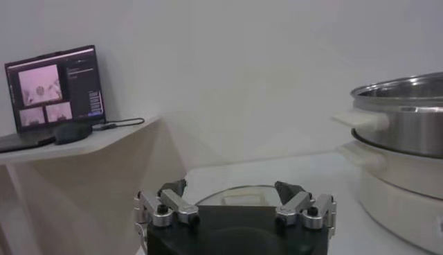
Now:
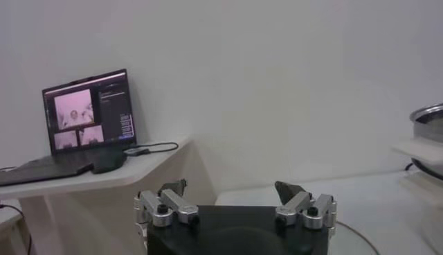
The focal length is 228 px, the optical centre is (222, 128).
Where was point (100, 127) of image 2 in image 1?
[68, 103]
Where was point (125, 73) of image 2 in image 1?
[93, 49]
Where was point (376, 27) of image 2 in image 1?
[337, 12]
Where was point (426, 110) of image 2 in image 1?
[366, 88]
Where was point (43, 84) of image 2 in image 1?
[5, 58]
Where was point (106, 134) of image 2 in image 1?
[74, 111]
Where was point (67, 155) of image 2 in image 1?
[33, 131]
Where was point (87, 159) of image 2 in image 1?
[52, 133]
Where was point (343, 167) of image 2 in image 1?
[304, 145]
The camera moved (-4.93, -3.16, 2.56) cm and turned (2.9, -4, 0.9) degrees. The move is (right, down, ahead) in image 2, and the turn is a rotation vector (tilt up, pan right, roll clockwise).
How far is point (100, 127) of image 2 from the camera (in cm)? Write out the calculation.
In image 1: (68, 103)
Lens distortion: small
Without the rotation = (68, 103) rotated by (-2.9, 4, -0.9) degrees = (90, 118)
Disparity in x = 90 - 100 = -10 px
Pixels from centre = 90 - 222 = -132 px
Depth = (focal length · move right - pixels from centre · move ahead) / disparity = (228 · (-4.93) - (-132) · 2.56) / (-10) = (-1124.04 - (-337.92)) / (-10) = -786.12 / (-10) = 78.6 cm
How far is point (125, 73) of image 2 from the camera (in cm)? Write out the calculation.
In image 1: (93, 49)
Lens distortion: small
Without the rotation = (93, 49) rotated by (-2.9, 4, -0.9) degrees = (114, 66)
Disparity in x = 114 - 125 = -11 px
Pixels from centre = 114 - 222 = -108 px
Depth = (focal length · move right - pixels from centre · move ahead) / disparity = (228 · (-4.93) - (-108) · 2.56) / (-11) = (-1124.04 - (-276.48)) / (-11) = -847.56 / (-11) = 77.1 cm
